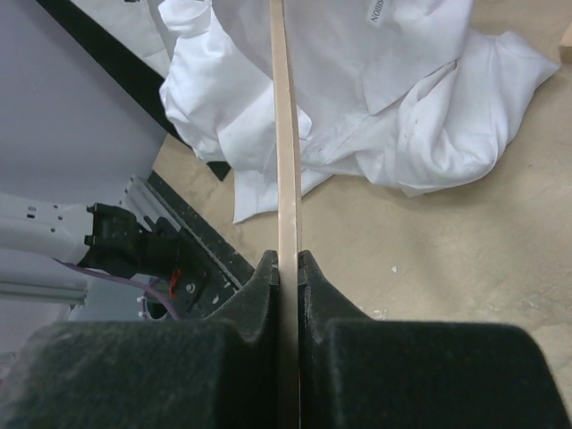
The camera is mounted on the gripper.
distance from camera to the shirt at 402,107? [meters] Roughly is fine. 0.29
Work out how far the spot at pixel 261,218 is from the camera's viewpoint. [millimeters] 468
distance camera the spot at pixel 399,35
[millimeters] 319
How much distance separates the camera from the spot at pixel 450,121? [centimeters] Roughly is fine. 28
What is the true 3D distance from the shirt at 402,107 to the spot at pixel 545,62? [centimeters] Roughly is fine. 11
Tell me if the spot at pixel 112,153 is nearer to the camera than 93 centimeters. Yes.
